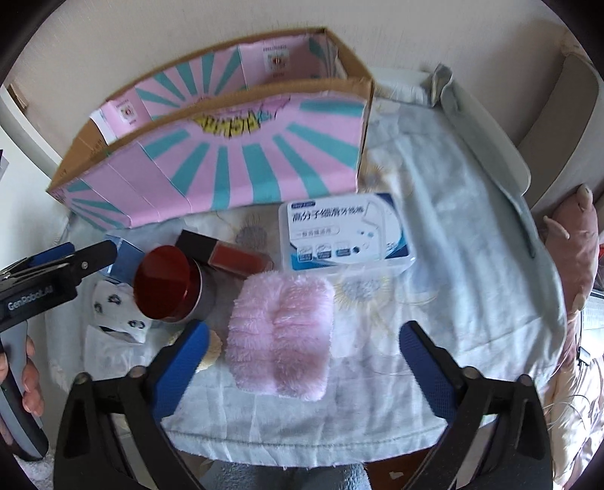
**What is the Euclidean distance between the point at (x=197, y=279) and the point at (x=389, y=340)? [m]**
Around 0.138 meters, point to point.

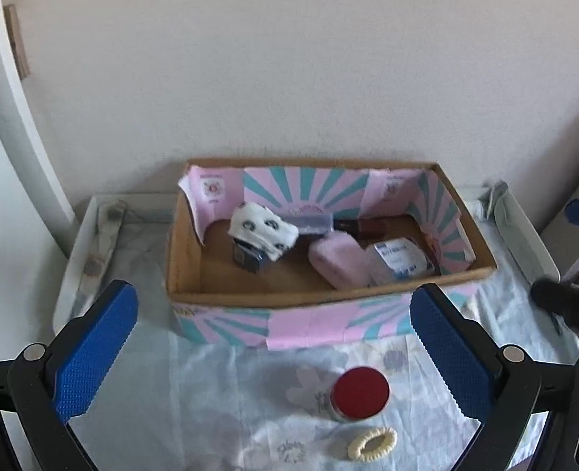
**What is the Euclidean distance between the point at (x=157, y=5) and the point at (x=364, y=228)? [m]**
Around 0.365 meters, point to point.

